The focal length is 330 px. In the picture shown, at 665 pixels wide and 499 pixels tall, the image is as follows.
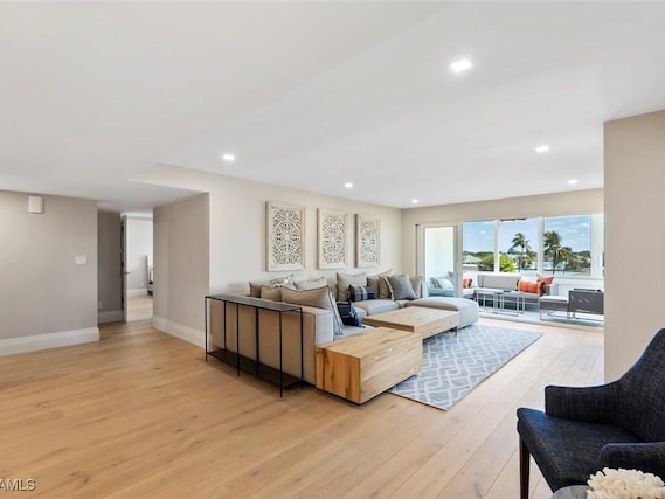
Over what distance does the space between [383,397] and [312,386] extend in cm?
72

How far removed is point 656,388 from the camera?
1.48m

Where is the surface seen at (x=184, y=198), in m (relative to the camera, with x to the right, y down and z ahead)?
(-2.18, -0.75, 4.74)

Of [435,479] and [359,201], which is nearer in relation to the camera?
[435,479]

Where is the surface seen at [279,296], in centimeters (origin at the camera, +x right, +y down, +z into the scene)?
(-62, 55, 384)

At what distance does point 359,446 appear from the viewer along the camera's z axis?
2.17m

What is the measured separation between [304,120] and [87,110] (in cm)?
148

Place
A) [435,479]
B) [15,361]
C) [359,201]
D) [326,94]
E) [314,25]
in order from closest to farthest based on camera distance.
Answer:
[314,25], [435,479], [326,94], [15,361], [359,201]

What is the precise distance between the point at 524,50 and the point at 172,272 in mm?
5167

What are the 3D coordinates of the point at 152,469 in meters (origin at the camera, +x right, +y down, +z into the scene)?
(-1.08, 1.32, 1.94)

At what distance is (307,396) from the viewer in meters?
2.97

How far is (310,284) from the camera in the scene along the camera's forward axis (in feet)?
16.6

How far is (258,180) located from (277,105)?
2.47 metres

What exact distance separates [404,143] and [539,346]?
344 centimetres

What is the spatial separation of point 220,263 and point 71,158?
198cm

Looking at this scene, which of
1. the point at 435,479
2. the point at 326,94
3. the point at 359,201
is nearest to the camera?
the point at 435,479

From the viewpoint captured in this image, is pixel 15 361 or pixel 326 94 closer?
pixel 326 94

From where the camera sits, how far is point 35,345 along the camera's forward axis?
4.28m

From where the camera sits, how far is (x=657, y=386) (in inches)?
58.2

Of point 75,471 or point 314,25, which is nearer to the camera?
point 314,25

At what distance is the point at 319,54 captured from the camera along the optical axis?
1465mm

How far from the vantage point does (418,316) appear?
466cm

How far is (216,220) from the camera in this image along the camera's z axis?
437 cm
